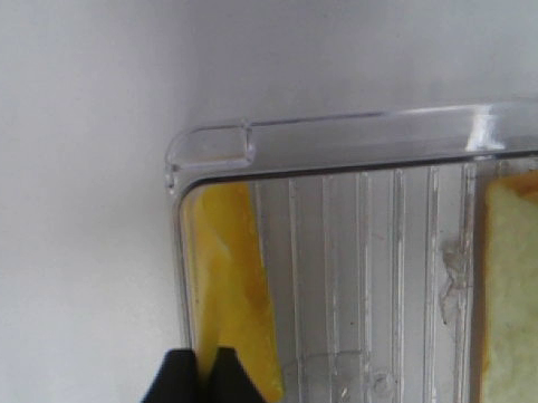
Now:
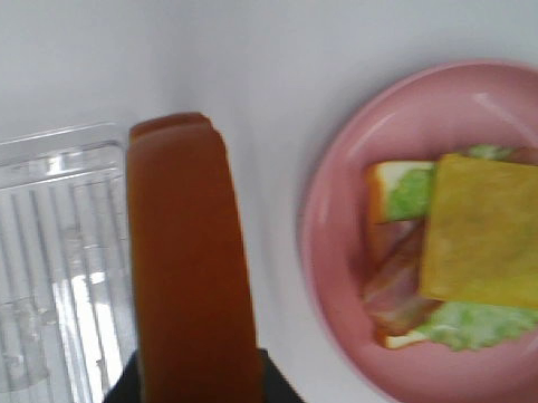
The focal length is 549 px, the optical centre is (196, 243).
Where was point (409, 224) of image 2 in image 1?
out of view
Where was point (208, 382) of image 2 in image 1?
moved
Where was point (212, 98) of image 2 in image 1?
out of view
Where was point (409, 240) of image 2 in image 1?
out of view
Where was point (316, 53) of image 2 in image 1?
out of view
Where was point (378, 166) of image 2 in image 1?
out of view
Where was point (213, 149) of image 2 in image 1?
moved
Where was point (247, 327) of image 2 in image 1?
moved
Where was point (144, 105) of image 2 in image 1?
out of view
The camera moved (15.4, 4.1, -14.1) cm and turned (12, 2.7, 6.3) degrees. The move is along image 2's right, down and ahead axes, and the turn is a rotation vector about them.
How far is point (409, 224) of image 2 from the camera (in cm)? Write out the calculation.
Match in image 1: out of view, so can't triangulate
Depth ≈ 30.9 cm
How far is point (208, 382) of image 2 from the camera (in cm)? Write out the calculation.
Match in image 1: it moved, so can't triangulate
Depth ≈ 7.7 cm
